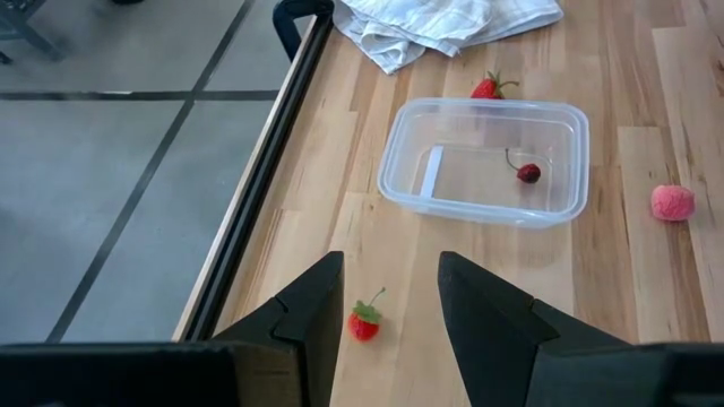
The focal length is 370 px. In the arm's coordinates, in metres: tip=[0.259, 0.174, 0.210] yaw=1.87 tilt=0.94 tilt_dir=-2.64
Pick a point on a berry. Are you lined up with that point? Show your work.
Berry: pixel (362, 322)
Where the gripper would land, going straight down: (451, 374)
Gap right in the picture ~ -0.070 m
Gap up in the picture ~ 0.041 m
Picture right, in the arm's axes = (cos(yaw), sin(yaw)) = (cos(1.87), sin(1.87)) = (-0.295, 0.956)
Picture up, in the arm's axes = (-sin(yaw), cos(yaw)) = (-0.956, -0.295)
Move = gap right * picture right + gap up * picture up = -0.070 * (-0.295, 0.956) + 0.041 * (-0.956, -0.295) = (-0.019, -0.079) m
New position = tip + move = (0.259, 0.174) + (-0.019, -0.079) = (0.240, 0.095) m
Distance to move = sqrt((-0.019)**2 + (-0.079)**2) = 0.081 m
Lined up (within 0.02 m)? 0.081 >= 0.02, so no
